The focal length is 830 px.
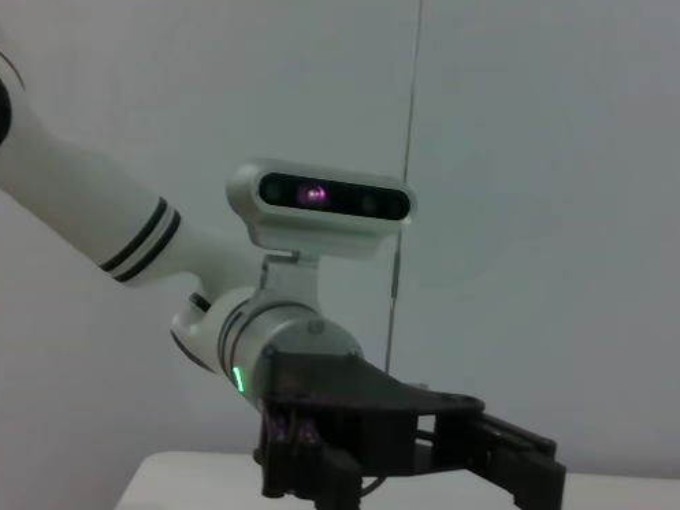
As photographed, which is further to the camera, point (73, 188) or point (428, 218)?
point (428, 218)

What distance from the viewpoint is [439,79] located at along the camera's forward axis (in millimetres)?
755

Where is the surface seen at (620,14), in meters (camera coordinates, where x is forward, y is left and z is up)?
(0.754, -0.256, 0.220)

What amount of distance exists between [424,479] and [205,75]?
0.421 meters

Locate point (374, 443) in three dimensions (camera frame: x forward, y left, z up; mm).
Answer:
(333, -14, -76)

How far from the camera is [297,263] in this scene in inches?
17.93

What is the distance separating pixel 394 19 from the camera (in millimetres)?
745

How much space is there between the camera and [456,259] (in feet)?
2.566

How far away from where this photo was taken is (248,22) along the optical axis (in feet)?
2.423

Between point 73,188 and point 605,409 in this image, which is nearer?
point 73,188

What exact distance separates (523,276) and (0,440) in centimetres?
51.3

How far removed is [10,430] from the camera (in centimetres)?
78.5

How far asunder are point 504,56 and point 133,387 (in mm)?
460

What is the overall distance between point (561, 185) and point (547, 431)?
0.242 meters

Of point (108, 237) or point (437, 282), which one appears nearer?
point (108, 237)

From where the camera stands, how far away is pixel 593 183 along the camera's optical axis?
0.777 m

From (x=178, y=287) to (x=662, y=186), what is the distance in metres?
0.465

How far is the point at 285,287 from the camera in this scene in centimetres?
45.6

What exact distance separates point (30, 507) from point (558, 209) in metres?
0.572

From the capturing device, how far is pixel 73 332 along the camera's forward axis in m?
0.774

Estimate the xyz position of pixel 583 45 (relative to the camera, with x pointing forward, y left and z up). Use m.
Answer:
(0.757, -0.223, 0.192)
